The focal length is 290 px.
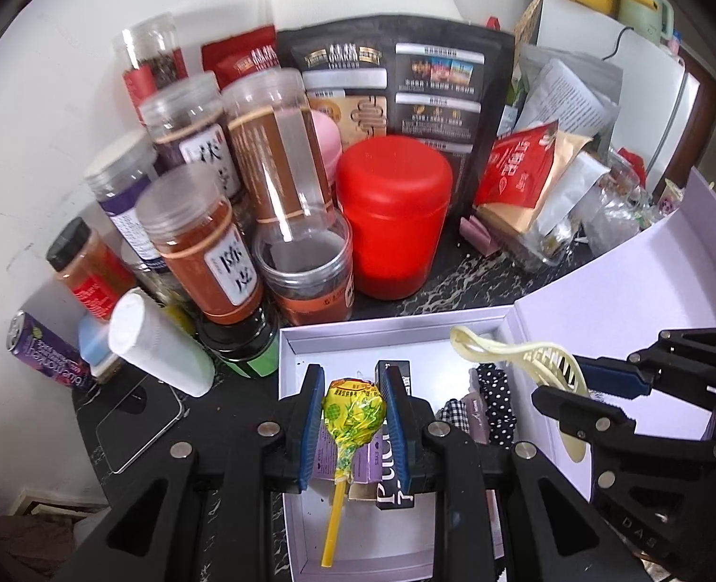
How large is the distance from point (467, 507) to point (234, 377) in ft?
0.921

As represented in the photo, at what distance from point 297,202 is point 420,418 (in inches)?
5.95

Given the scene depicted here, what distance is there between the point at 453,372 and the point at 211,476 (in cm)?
25.6

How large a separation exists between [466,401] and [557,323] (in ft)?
0.368

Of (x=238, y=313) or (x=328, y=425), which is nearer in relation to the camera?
(x=328, y=425)

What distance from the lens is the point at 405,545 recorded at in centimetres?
18.3

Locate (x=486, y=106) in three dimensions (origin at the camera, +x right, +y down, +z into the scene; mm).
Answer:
(130, -185, 229)

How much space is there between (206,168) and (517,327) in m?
0.286

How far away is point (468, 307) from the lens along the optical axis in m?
0.319

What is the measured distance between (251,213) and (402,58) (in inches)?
8.08

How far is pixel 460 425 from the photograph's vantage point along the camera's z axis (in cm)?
22.5

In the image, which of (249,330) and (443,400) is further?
(443,400)

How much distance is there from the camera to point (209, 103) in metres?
0.146

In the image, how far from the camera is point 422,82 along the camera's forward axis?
0.226 m

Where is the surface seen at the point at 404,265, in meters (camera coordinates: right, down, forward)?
(0.044, -0.024, 0.272)

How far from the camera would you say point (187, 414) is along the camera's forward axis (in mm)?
252

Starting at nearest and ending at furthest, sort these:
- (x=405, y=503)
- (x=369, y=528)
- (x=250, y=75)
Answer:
(x=405, y=503) → (x=369, y=528) → (x=250, y=75)

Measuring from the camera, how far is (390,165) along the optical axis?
0.708ft

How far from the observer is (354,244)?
0.262m

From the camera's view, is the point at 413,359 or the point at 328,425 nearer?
the point at 328,425

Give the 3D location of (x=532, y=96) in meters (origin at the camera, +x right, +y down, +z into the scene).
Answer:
(0.296, -0.329, 0.343)

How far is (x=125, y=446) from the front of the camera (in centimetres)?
21.8

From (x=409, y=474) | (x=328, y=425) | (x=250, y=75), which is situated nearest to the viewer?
(x=409, y=474)
